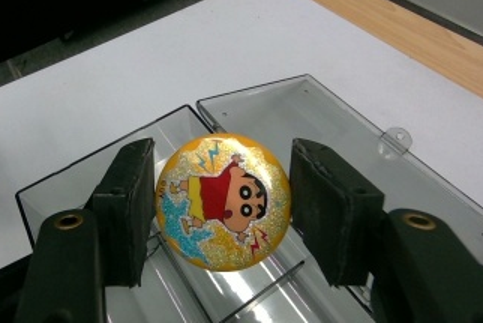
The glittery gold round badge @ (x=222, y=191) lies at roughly 9 cm from the camera.
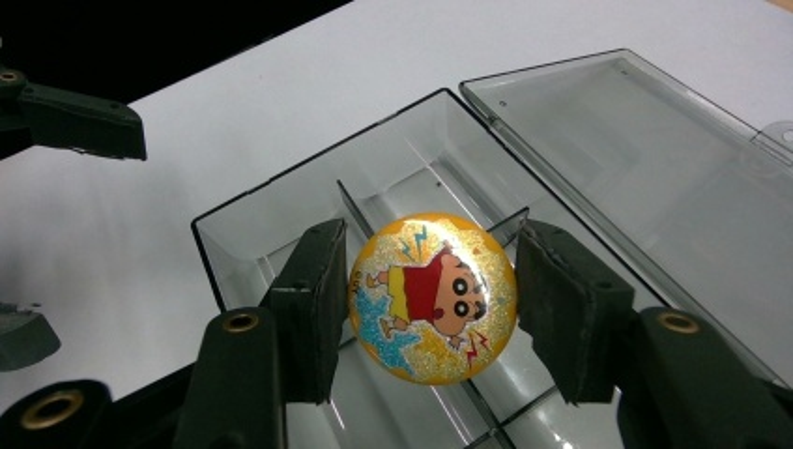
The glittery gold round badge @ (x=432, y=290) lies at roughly 9 cm from the camera.
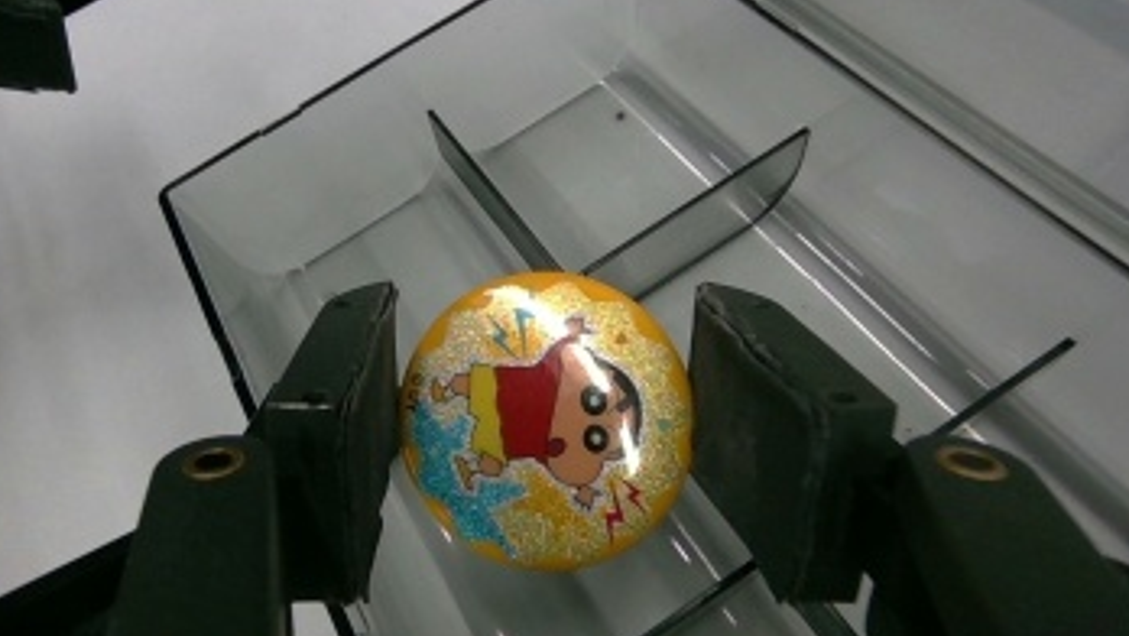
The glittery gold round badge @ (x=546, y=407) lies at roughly 9 cm from the camera.
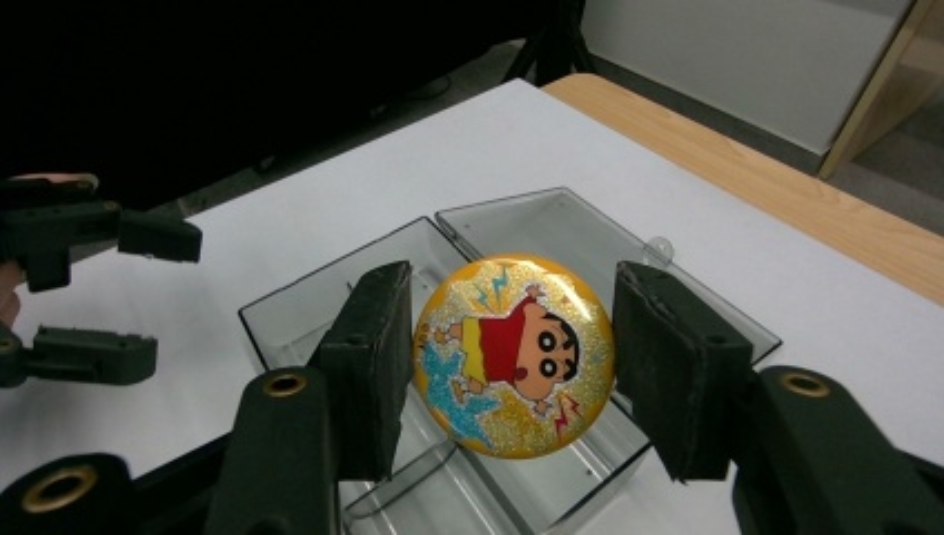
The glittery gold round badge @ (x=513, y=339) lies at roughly 9 cm from the camera.
